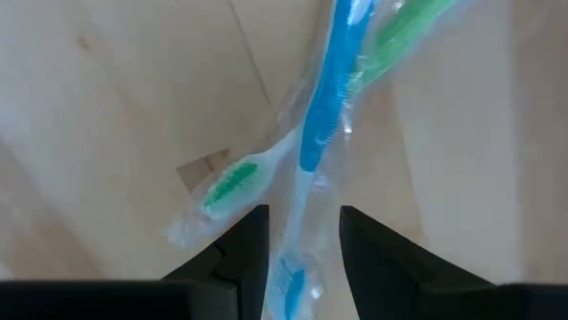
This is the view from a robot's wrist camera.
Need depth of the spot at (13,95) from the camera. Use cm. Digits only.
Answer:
10.5
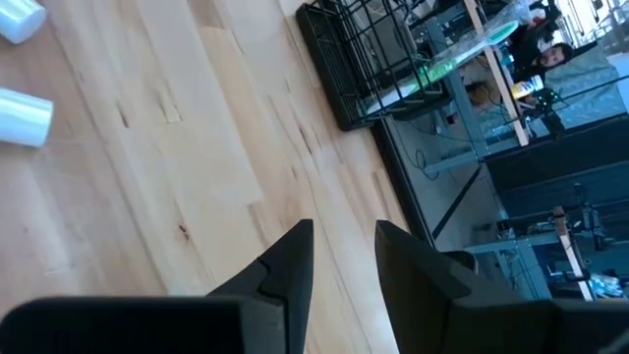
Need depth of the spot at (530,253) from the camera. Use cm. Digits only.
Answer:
285.1
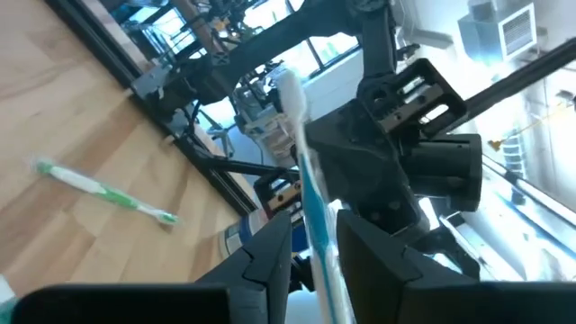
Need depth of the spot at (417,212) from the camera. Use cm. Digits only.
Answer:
23.2
